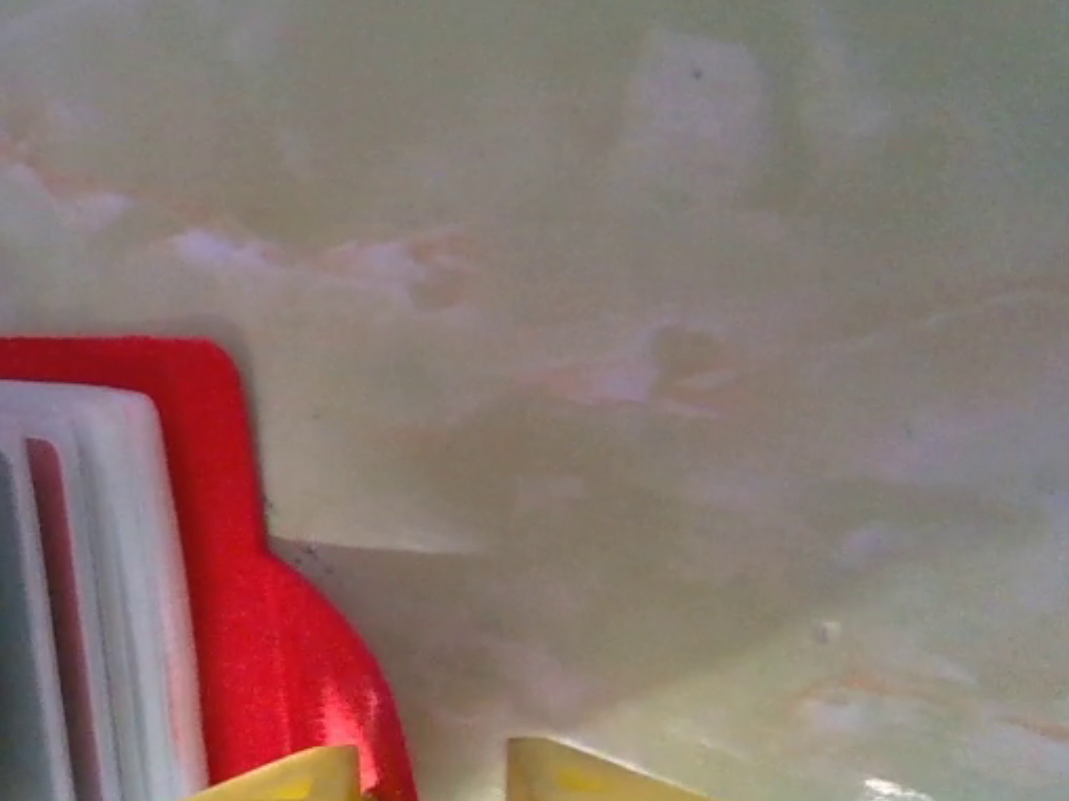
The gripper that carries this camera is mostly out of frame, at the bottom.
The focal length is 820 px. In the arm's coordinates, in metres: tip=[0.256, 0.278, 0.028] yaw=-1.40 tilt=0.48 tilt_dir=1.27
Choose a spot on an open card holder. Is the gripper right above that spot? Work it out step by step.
Open card holder: pixel (235, 567)
Going straight down, the gripper lands at: (483, 715)
Offset right in the image ≈ -0.034 m
Offset up in the image ≈ 0.018 m
Image right, in the arm's axes = (cos(yaw), sin(yaw)) = (cos(-1.40), sin(-1.40)) = (0.170, -0.985)
Image up, in the arm's axes = (-sin(yaw), cos(yaw)) = (0.985, 0.170)
Move = offset right × image right + offset up × image up = -0.034 × (0.170, -0.985) + 0.018 × (0.985, 0.170) = (0.012, 0.037) m
New position = tip + move = (0.256, 0.278) + (0.012, 0.037) = (0.268, 0.315) m
Distance to move = √(0.012² + 0.037²) = 0.039 m
Lined up (within 0.02 m)? 0.039 ≥ 0.02, so no
